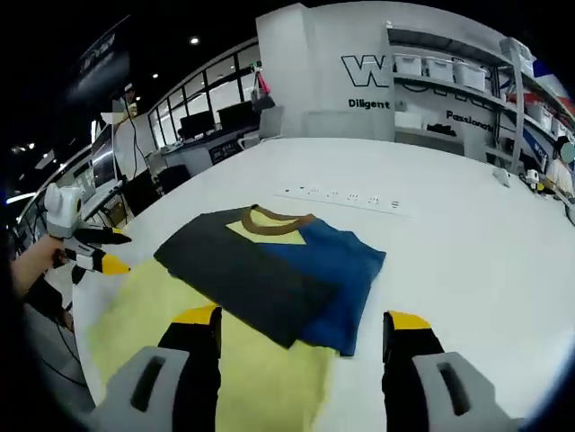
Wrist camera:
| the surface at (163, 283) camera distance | 226 millimeters. |
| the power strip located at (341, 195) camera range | 370 millimeters. |
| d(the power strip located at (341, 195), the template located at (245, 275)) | 244 millimeters. |
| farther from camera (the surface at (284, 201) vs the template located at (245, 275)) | The surface at (284, 201). |
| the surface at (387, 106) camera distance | 1827 millimeters. |
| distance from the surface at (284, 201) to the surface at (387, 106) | 2325 millimeters. |
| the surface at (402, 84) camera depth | 1549 millimeters. |
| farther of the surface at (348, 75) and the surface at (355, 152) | The surface at (348, 75). |
